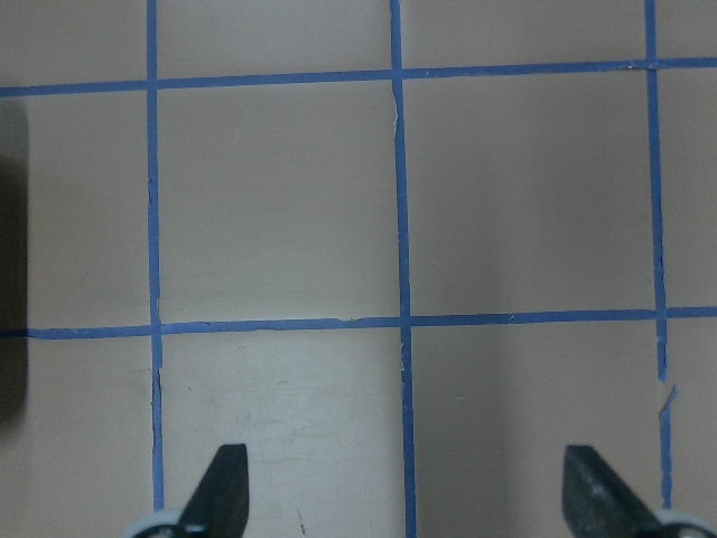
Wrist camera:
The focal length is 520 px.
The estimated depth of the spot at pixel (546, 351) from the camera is 492 mm.
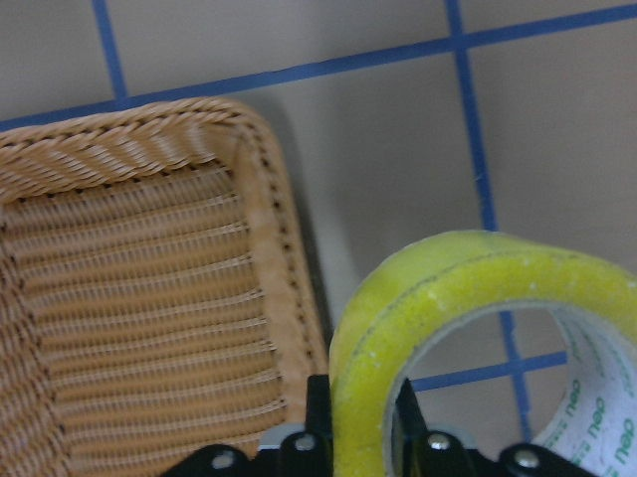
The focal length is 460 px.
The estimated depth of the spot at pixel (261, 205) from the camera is 283 mm.
